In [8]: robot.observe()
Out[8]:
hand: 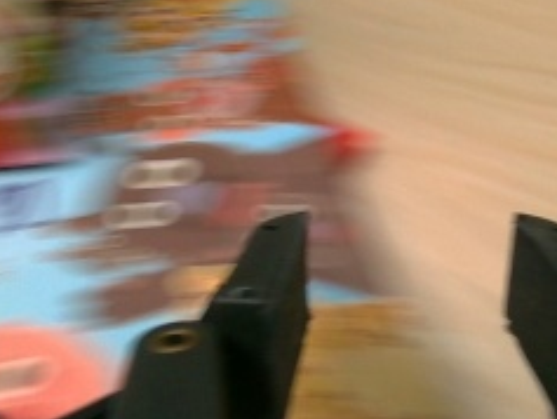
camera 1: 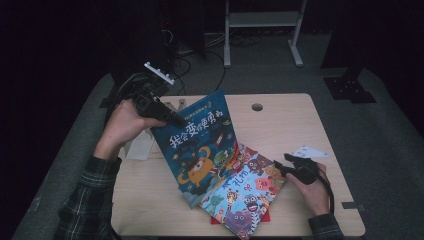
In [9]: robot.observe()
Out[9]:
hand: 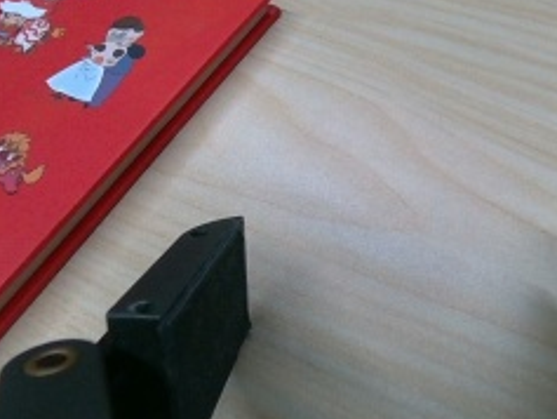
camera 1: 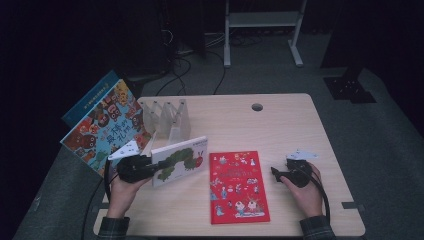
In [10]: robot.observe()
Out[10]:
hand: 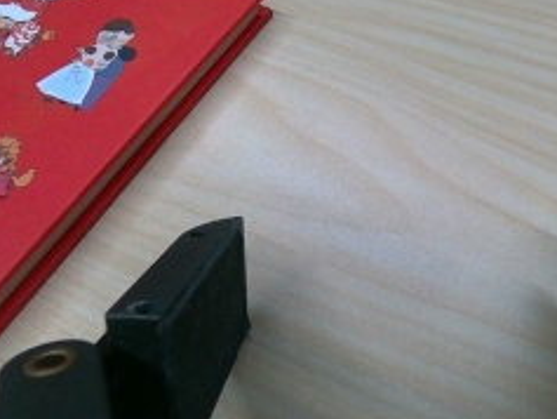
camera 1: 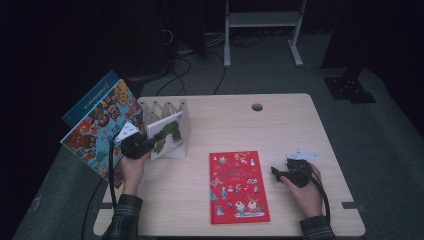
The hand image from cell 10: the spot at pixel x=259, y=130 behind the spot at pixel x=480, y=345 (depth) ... 3.6 cm.
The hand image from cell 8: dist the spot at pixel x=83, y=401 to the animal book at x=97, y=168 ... 7.3 cm.
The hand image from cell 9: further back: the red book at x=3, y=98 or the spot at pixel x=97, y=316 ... The red book at x=3, y=98.
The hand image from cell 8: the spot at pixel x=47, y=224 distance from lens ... 15.4 cm.
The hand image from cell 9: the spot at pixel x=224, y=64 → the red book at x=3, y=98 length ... 5.4 cm.
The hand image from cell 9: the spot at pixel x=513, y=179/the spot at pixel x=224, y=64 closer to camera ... The spot at pixel x=513, y=179.
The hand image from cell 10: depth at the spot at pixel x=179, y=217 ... 12.3 cm.
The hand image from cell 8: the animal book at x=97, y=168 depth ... 16.6 cm.
